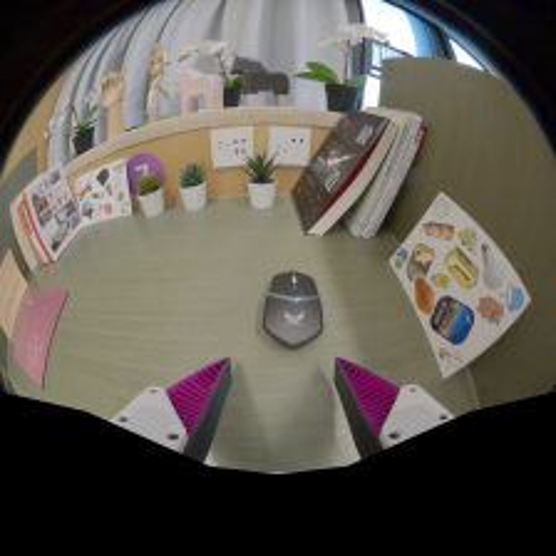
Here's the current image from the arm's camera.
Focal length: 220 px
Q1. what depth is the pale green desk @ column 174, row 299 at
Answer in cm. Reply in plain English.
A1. The distance between the lens and the pale green desk @ column 174, row 299 is 26.1 centimeters.

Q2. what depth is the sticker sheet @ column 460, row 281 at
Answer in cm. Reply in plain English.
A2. The distance between the lens and the sticker sheet @ column 460, row 281 is 19.6 centimeters.

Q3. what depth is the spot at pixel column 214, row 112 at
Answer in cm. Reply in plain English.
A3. The distance between the lens and the spot at pixel column 214, row 112 is 33.0 centimeters.

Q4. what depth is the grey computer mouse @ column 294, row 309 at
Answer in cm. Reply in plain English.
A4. The distance between the lens and the grey computer mouse @ column 294, row 309 is 22.4 centimeters.

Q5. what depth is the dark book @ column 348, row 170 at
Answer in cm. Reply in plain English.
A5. The distance between the lens and the dark book @ column 348, row 170 is 29.5 centimeters.

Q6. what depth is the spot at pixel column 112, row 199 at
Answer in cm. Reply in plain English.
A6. The distance between the lens and the spot at pixel column 112, row 199 is 40.3 centimeters.

